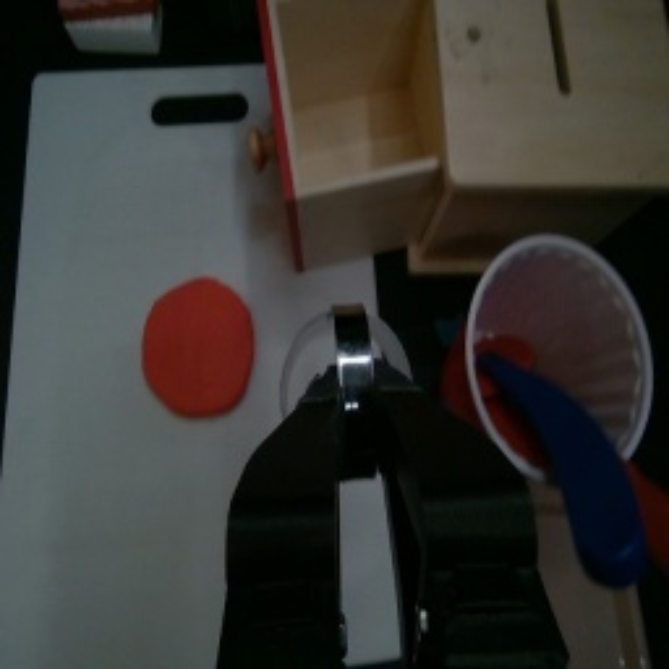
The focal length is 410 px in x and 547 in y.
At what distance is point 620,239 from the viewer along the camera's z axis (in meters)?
0.335

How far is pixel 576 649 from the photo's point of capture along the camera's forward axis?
282 mm

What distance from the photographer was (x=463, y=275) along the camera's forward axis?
324 mm

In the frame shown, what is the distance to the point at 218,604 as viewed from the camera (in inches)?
10.90

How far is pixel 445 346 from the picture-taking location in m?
0.310

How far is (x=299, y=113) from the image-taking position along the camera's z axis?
342 mm

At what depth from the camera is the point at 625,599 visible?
0.284m
